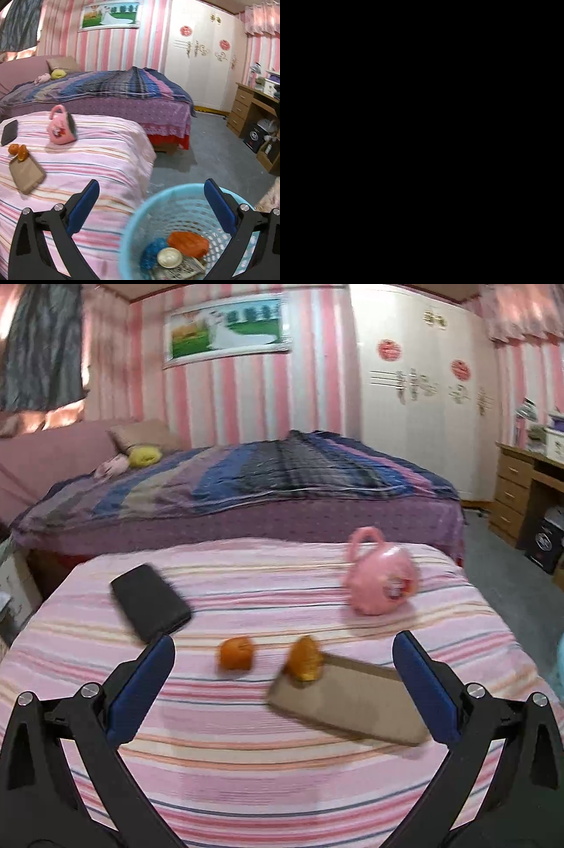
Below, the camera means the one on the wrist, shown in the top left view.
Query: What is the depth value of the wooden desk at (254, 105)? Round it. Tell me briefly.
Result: The wooden desk at (254, 105) appears at a camera distance of 122 centimetres.
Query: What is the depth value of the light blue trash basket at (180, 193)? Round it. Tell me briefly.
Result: The light blue trash basket at (180, 193) appears at a camera distance of 22 centimetres.
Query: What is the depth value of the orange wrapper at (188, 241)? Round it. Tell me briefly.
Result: The orange wrapper at (188, 241) appears at a camera distance of 25 centimetres.
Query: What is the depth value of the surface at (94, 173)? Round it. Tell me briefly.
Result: The surface at (94, 173) appears at a camera distance of 24 centimetres.
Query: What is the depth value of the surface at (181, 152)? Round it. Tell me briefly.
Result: The surface at (181, 152) appears at a camera distance of 116 centimetres.
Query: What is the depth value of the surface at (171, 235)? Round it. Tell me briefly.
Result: The surface at (171, 235) appears at a camera distance of 28 centimetres.
